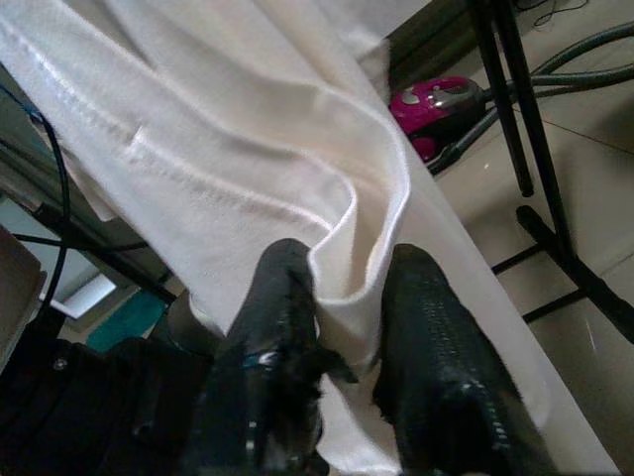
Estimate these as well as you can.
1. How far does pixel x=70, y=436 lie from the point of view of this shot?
around 18.9 centimetres
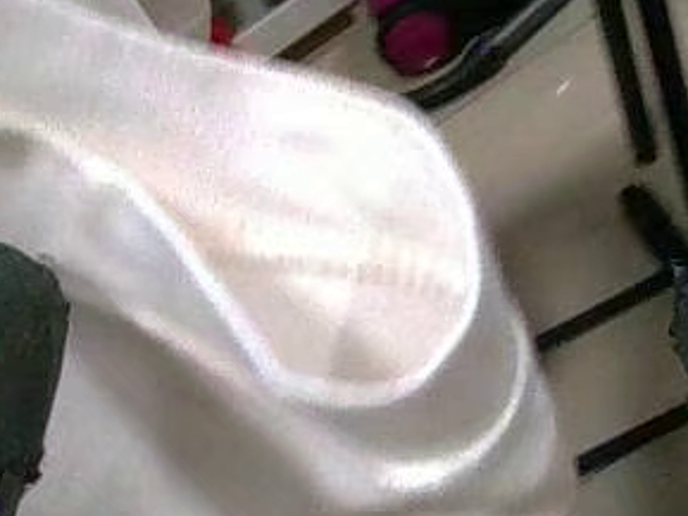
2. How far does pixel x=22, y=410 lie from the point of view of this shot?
around 8.6 centimetres
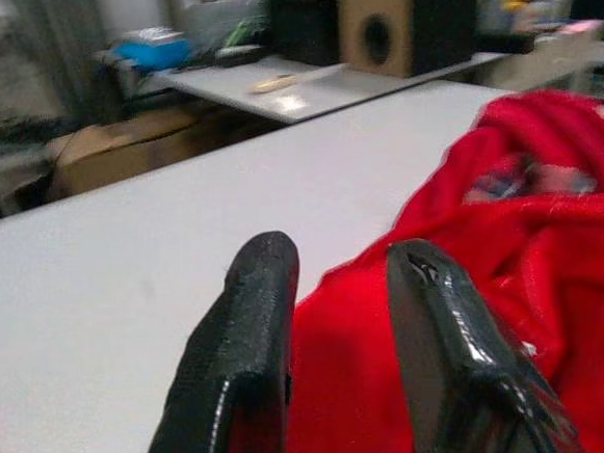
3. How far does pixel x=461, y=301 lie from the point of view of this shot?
around 6.9 centimetres
